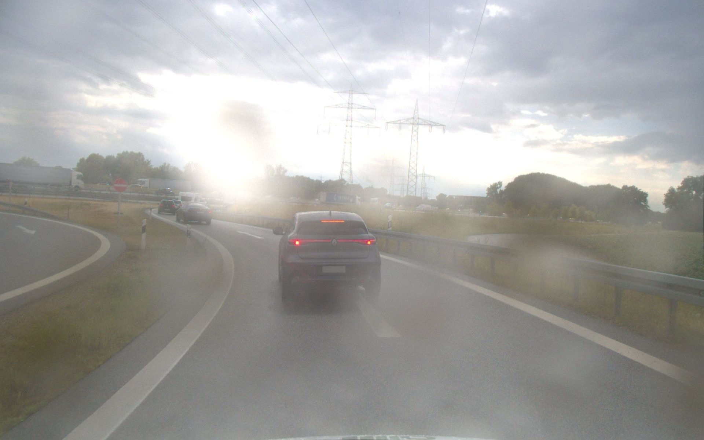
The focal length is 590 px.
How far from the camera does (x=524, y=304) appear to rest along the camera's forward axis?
9859 mm

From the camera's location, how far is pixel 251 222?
1897 inches

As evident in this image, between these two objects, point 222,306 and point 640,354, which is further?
point 222,306

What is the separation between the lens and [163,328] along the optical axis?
797 cm

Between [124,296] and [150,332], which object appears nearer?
[150,332]

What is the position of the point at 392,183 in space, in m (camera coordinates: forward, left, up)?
(23.14, -1.38, 1.24)

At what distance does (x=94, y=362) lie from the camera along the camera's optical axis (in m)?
6.38

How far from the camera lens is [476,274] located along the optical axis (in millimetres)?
14591

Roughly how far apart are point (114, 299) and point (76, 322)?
125 centimetres

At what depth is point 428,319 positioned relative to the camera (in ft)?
27.8

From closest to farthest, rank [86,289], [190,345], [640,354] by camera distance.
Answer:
[640,354] → [190,345] → [86,289]

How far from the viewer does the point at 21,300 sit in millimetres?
9246

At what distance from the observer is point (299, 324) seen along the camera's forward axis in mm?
9295

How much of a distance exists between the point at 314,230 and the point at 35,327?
4097 mm

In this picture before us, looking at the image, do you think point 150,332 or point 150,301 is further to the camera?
point 150,301

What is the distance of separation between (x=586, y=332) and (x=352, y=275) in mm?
3614

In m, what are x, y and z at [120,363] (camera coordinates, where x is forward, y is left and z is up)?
(6.37, 2.55, -1.51)

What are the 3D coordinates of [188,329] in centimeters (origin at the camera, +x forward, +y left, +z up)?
(787, 225, -143)

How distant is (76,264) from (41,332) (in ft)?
28.5

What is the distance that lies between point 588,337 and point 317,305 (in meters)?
4.07

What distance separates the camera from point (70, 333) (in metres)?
7.06

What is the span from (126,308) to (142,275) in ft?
17.2

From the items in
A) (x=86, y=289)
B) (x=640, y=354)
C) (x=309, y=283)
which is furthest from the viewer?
(x=86, y=289)
